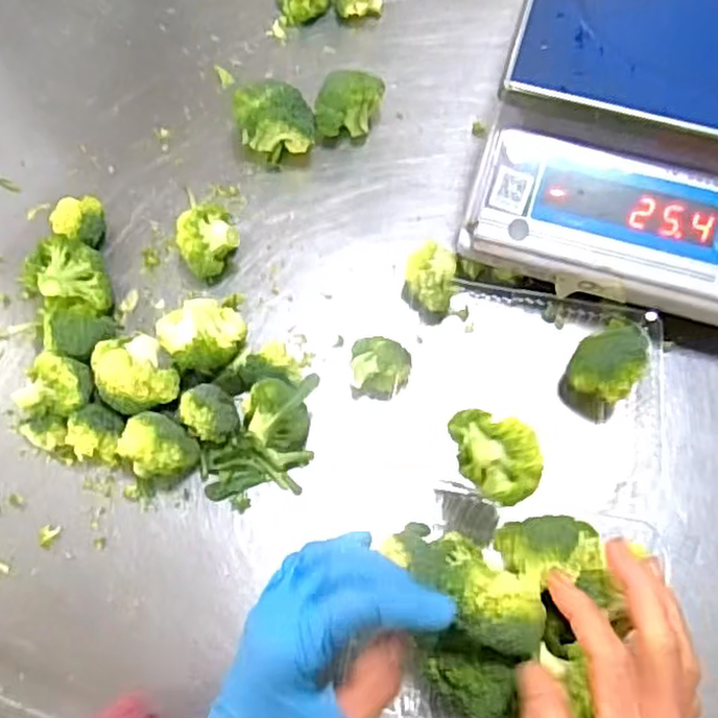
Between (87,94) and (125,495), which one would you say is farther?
(87,94)

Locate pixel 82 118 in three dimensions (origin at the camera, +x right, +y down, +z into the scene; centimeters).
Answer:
(-23.1, -20.2, 62.1)

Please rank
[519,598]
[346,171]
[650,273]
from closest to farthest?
1. [519,598]
2. [650,273]
3. [346,171]

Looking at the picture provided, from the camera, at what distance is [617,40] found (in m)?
0.511

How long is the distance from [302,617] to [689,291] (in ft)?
1.128

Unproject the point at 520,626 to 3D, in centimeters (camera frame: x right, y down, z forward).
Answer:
(8.3, 13.7, 37.9)

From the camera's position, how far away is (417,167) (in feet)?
1.967

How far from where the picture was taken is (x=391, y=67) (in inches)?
25.28

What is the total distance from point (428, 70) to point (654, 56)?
7.77 inches

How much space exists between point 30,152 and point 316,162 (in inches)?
9.26

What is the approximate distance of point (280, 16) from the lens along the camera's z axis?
2.171 ft

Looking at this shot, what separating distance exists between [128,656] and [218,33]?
509 mm

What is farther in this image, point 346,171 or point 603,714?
point 346,171

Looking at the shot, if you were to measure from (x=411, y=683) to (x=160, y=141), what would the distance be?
45.4 centimetres

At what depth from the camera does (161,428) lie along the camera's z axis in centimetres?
48.3

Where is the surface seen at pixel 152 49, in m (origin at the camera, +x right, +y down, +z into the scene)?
(-0.180, -0.271, 0.648)

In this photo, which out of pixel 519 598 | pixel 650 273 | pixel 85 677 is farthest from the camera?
pixel 650 273

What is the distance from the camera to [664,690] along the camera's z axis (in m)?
0.342

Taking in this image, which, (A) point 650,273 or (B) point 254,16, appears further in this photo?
(B) point 254,16

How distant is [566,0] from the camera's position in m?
0.518

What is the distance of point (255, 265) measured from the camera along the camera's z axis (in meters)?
0.568

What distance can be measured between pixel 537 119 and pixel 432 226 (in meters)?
0.113

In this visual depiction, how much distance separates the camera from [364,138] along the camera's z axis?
61.4 cm
